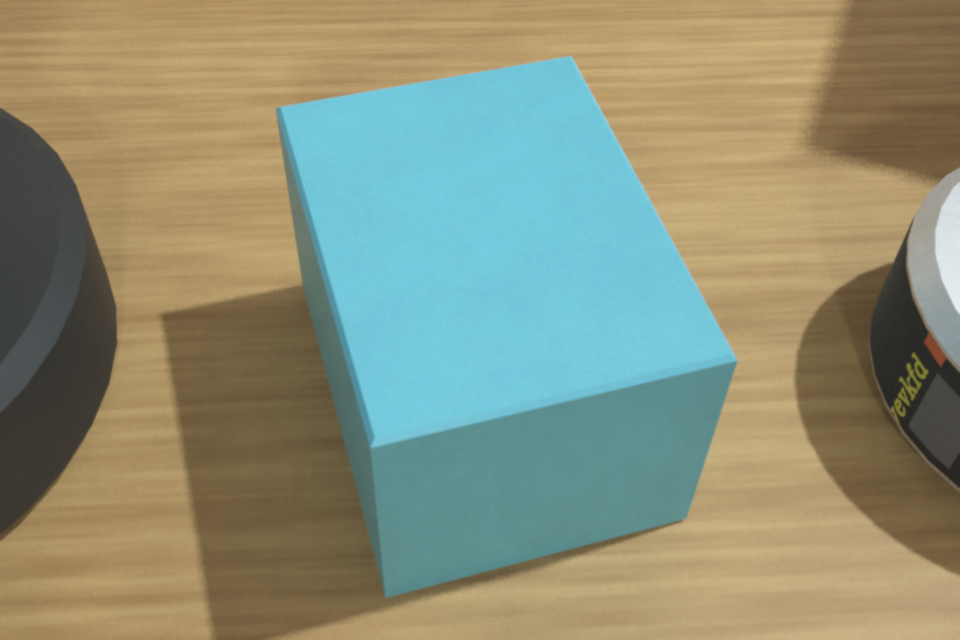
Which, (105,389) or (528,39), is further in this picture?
(528,39)

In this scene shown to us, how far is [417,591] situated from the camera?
21.3 centimetres

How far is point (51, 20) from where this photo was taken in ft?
1.04

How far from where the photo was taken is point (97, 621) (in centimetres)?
20.8

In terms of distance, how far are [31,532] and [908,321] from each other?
174 mm

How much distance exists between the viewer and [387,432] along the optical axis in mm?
172

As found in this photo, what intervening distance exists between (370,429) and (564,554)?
0.206 ft

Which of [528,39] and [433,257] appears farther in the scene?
[528,39]

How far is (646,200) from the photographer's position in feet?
0.67

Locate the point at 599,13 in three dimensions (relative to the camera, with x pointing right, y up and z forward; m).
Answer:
(0.034, 0.087, 0.325)

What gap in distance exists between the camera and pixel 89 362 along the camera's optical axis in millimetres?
225

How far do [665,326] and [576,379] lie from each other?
1.9 cm

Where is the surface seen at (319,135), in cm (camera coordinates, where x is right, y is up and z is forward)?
(-3.0, 3.4, 21.3)

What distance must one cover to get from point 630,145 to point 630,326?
0.377 feet

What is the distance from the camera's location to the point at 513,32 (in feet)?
1.04

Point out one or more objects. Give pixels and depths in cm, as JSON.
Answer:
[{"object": "block", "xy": [498, 320], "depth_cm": 18.6}]

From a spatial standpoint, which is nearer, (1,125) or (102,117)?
(1,125)

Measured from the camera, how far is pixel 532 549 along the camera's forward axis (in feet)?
0.70
